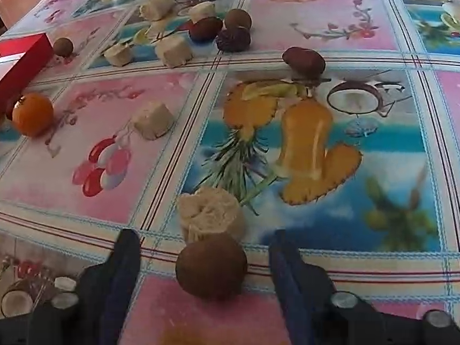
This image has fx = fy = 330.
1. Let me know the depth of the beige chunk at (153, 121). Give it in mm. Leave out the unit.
193
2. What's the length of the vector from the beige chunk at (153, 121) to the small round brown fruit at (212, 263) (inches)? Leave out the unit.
4.1
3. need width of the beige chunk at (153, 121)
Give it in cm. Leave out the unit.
2.3
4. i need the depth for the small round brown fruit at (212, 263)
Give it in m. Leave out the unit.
0.111
